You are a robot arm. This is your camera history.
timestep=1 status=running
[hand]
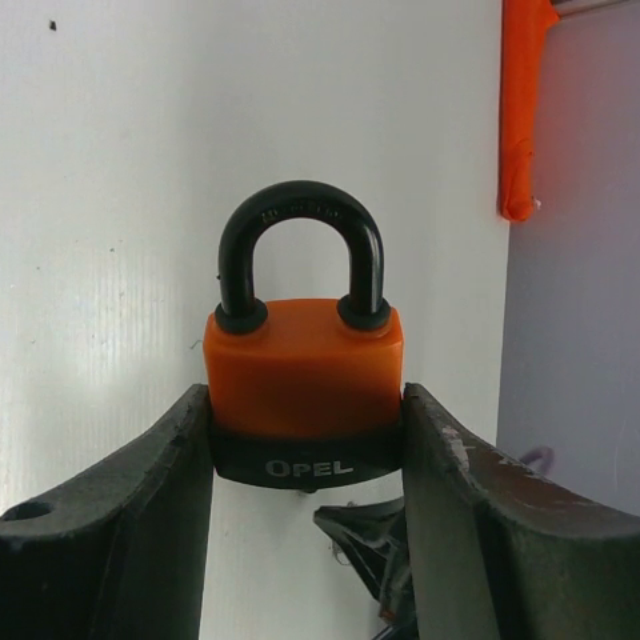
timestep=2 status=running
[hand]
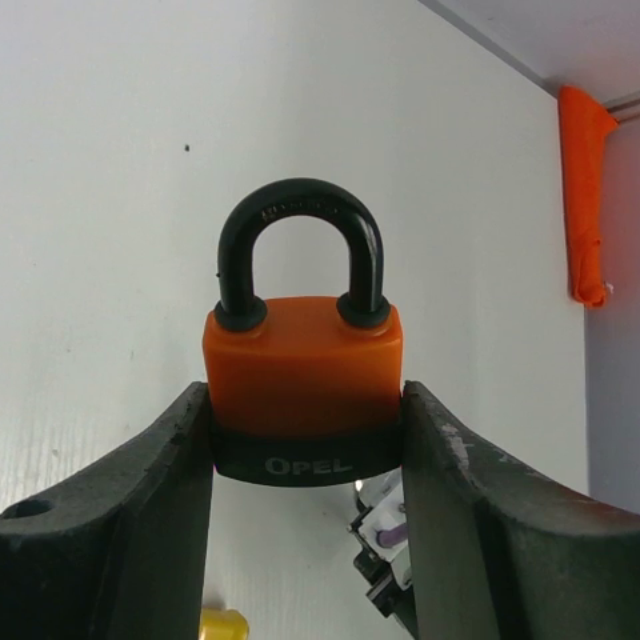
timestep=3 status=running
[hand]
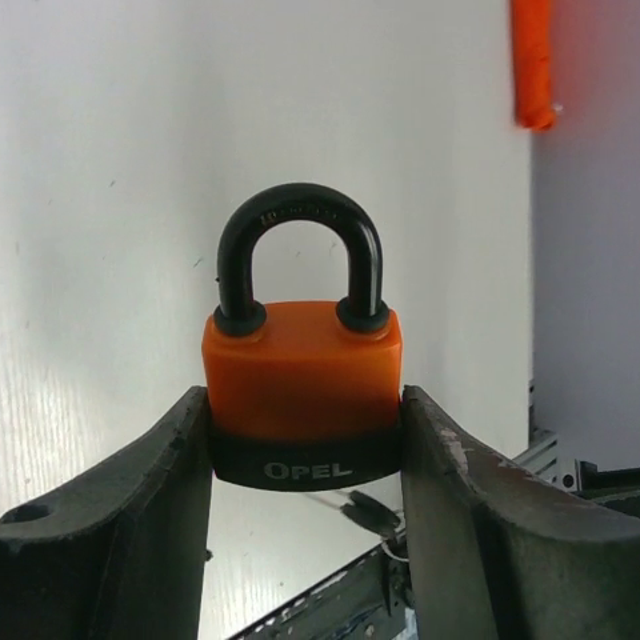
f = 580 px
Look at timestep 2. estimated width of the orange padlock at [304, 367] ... 4.2 cm.
